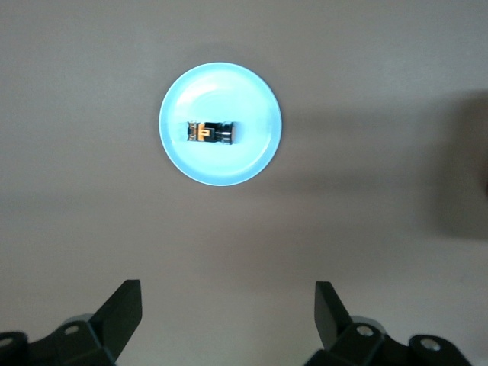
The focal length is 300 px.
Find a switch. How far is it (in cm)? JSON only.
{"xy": [212, 133], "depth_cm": 43.2}
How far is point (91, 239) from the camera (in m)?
0.519
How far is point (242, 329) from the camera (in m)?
0.574
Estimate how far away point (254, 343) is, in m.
0.584
